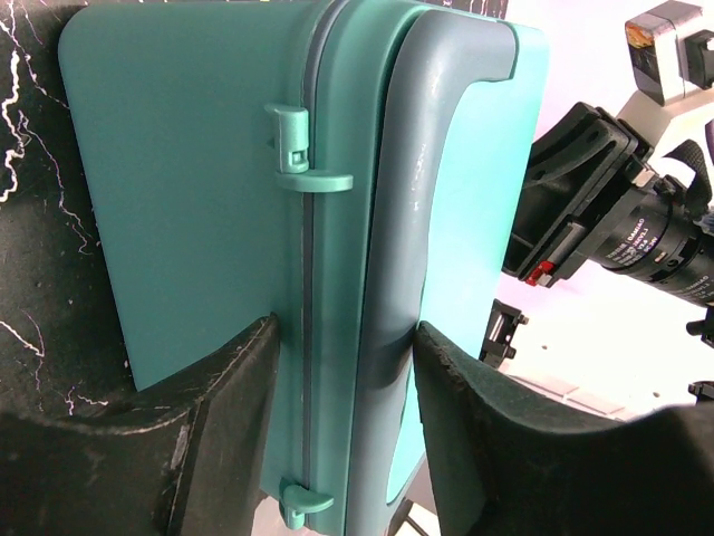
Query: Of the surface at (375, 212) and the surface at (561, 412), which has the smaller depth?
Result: The surface at (561, 412)
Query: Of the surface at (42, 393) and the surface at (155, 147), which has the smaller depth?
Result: The surface at (155, 147)
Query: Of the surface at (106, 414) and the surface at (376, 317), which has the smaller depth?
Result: The surface at (106, 414)
